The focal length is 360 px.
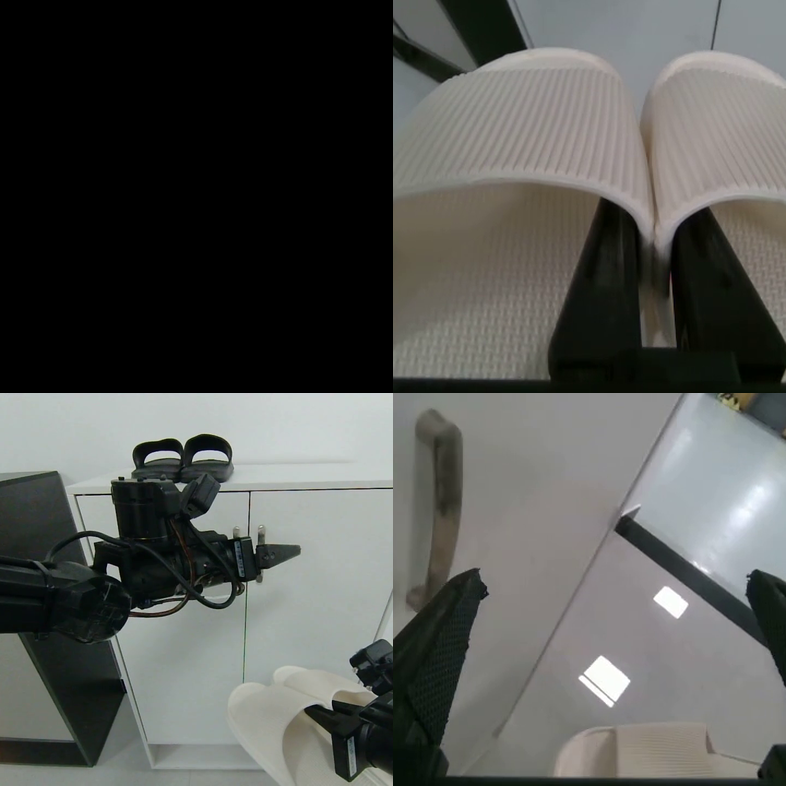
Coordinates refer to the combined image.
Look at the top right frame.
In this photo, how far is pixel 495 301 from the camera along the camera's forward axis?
0.469 feet

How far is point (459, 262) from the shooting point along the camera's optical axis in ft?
0.511

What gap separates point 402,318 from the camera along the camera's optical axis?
5.74 inches

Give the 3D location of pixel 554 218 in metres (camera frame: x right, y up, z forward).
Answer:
(-0.015, -0.010, 0.158)

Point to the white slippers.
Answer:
[549,142]

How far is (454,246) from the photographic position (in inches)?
6.24

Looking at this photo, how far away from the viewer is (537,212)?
16.0 cm

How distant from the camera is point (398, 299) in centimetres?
15.0

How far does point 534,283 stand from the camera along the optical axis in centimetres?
14.7

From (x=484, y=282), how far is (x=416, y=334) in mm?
30

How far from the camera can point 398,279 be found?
0.154 metres

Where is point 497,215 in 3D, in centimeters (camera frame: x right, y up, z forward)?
(-4.0, -0.8, 16.2)
